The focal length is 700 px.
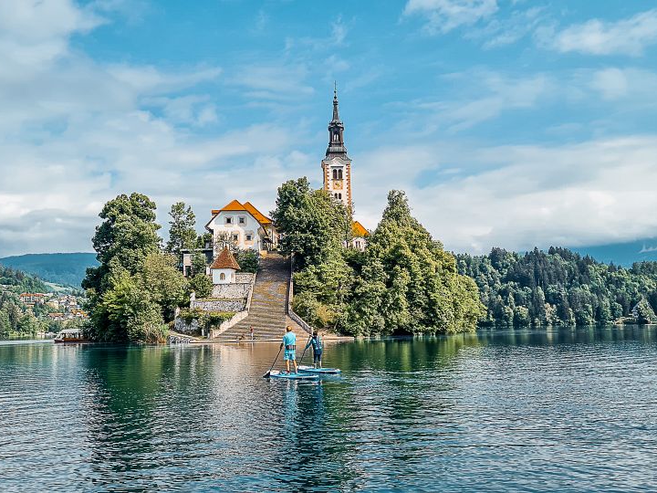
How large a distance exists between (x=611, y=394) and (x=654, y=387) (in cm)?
446

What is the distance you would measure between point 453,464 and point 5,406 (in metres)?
23.9

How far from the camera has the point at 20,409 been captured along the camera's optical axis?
1327 inches

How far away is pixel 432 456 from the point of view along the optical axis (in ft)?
74.4

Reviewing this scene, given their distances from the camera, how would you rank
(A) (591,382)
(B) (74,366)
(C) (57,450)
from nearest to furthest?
(C) (57,450) → (A) (591,382) → (B) (74,366)

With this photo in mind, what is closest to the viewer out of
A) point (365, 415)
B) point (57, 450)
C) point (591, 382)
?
point (57, 450)

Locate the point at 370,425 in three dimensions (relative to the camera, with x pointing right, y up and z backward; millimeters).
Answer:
(1655, -7157, -27862)

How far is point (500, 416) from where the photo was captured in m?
29.5

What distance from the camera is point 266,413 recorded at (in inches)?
1233

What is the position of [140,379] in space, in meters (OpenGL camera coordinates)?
(-12.45, -8.82, -46.34)

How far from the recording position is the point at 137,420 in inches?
1181

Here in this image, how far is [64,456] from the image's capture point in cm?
2327

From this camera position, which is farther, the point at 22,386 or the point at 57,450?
the point at 22,386

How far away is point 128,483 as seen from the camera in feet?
65.4

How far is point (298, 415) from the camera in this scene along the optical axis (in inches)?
1202

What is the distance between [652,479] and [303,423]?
13.7m

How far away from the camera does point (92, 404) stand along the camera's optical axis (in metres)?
34.9

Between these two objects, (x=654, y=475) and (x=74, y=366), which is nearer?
(x=654, y=475)

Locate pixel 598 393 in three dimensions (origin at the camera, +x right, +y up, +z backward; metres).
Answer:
(13.98, -7.60, -36.25)

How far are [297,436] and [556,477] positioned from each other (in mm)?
9855

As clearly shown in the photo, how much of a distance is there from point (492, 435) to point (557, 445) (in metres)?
2.61

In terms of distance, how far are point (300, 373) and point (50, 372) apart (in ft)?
75.5

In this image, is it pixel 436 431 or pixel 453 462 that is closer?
pixel 453 462
